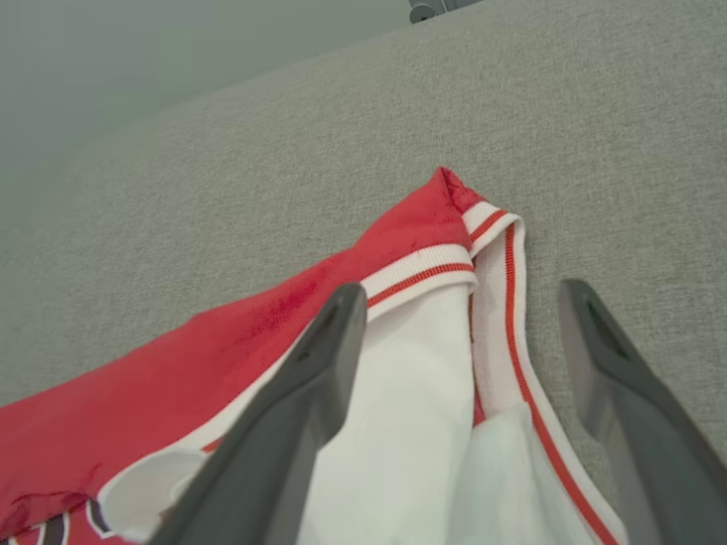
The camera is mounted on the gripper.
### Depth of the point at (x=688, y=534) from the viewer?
Close to 2.2 in.

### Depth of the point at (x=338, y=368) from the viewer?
Close to 3.5 in.

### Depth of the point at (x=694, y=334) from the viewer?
Close to 5.5 in.

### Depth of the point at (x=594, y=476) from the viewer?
Close to 5.3 in.

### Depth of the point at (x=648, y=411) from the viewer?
Close to 2.7 in.

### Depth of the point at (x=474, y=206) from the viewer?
Close to 7.5 in.

